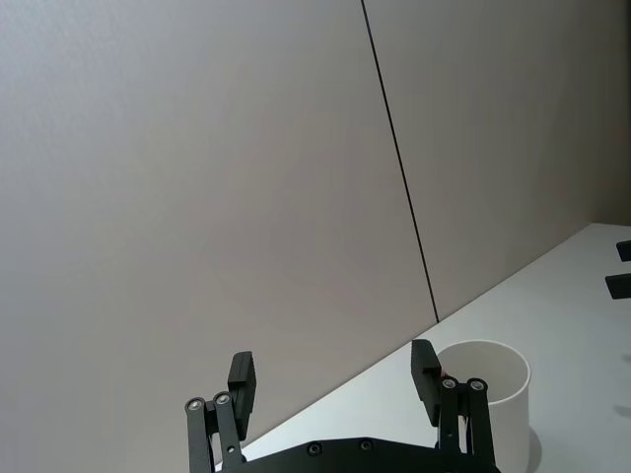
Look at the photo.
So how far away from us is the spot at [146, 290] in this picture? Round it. About 42 cm.
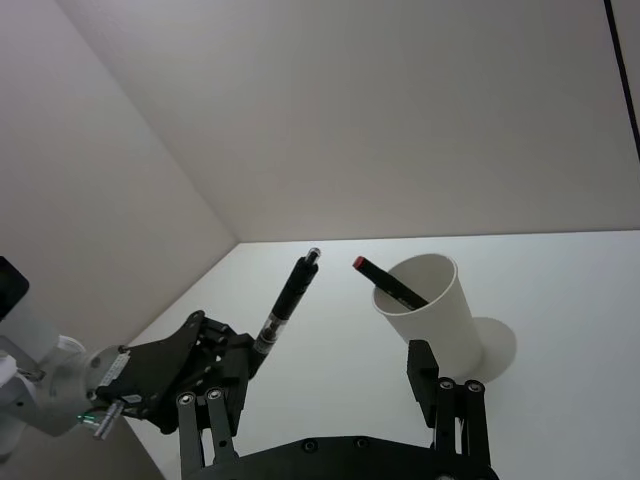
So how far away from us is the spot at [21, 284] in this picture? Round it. About 28 cm.
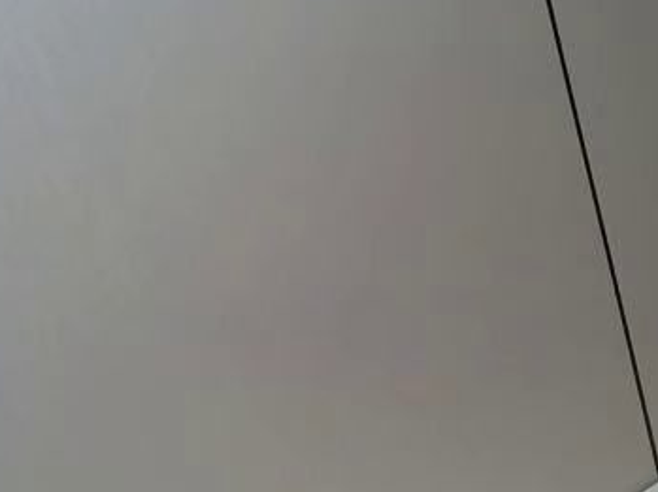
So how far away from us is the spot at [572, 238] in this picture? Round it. About 54 cm.
